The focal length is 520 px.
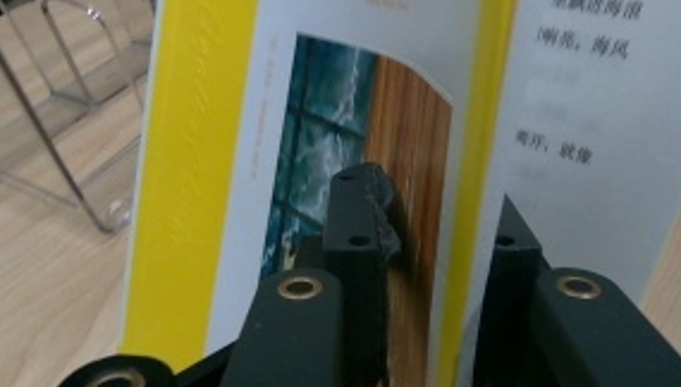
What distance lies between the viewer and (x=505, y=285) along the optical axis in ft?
0.264

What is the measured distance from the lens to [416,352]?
3.39 inches

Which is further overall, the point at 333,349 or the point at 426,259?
the point at 426,259

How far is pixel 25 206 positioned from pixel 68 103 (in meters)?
0.098

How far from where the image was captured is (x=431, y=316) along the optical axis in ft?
0.275

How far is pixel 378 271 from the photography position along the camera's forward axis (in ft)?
0.277

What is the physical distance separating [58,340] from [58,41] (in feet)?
0.656

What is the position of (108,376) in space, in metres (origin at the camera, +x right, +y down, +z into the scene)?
(-0.028, 0.022, 0.063)

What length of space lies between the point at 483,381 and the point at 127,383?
0.055m

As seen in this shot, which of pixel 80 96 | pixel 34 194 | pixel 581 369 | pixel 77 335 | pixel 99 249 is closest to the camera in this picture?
pixel 581 369

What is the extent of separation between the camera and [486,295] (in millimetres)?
81

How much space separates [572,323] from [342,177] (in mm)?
59

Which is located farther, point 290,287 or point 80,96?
point 80,96

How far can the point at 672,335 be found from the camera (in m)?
0.203

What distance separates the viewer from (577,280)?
0.076m

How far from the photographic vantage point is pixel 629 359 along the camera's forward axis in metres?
0.058

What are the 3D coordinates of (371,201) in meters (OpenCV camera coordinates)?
(0.006, 0.002, 0.100)

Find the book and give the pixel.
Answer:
(347,80)
